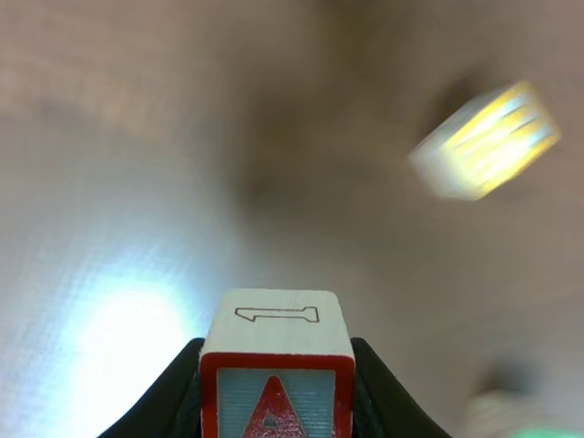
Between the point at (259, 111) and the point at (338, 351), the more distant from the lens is the point at (259, 111).
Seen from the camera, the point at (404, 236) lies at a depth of 8.0 in.
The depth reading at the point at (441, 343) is 8.3 in.
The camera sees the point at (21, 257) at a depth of 6.9 in.
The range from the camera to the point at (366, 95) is 7.7 in.
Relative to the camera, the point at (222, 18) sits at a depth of 7.1 in.
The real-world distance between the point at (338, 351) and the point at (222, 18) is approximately 6.5 in.
